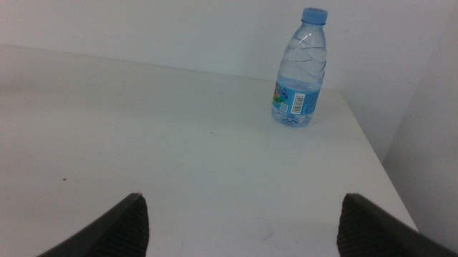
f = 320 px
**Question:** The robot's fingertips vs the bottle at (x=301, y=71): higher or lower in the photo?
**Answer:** Lower.

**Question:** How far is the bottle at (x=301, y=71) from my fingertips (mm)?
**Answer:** Roughly 359 mm.

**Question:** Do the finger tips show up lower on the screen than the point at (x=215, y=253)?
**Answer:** No.

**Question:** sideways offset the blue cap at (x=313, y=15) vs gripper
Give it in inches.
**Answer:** 4 in right.

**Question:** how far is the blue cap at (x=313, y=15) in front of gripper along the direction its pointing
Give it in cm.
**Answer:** Roughly 35 cm.

